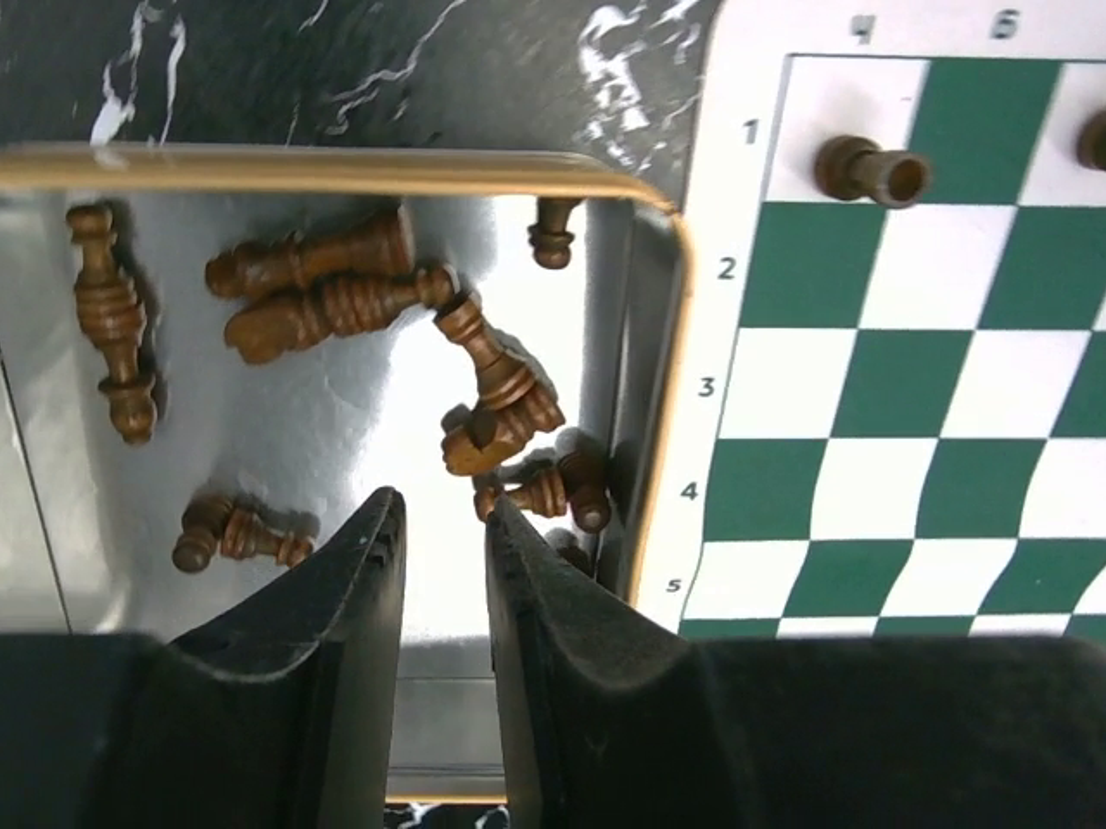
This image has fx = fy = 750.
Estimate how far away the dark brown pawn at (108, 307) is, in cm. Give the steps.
Actual size: about 6.6 cm
Edges: (77, 206), (148, 437)
Apparent size = sqrt((148 - 77)^2 + (437 - 206)^2) = 242 px
Distance from the camera = focal length * actual size / apparent size = 750 * 6.6 / 242 = 20.5 cm
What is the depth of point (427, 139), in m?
0.198
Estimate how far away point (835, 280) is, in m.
0.217
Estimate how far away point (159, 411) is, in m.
0.227
